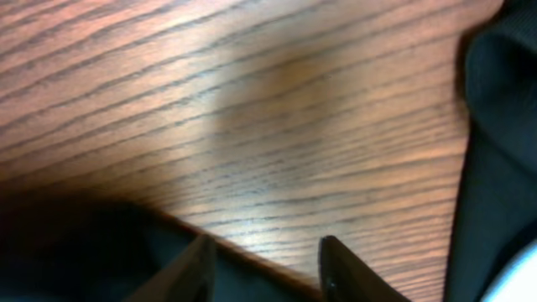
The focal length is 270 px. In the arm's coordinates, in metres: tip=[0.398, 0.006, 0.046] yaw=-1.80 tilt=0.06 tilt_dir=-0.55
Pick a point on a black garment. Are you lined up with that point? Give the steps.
Black garment: pixel (495, 230)
Where the gripper would land: (264, 180)
Offset right in the picture ≈ 0.123 m
Offset up in the picture ≈ -0.024 m
Picture right, in the arm's axes = (cos(yaw), sin(yaw)) = (cos(-1.80), sin(-1.80)) = (-0.227, -0.974)
Picture up, in the arm's axes = (-sin(yaw), cos(yaw)) = (0.974, -0.227)
Move = offset right · picture right + offset up · picture up = 0.123 · (-0.227, -0.974) + (-0.024) · (0.974, -0.227) = (-0.051, -0.114) m
New position = tip + move = (0.398, 0.006) + (-0.051, -0.114) = (0.347, -0.108) m
Distance to move = √((-0.051)² + (-0.114)²) = 0.125 m
Lined up (within 0.02 m)? 0.125 ≥ 0.02, so no
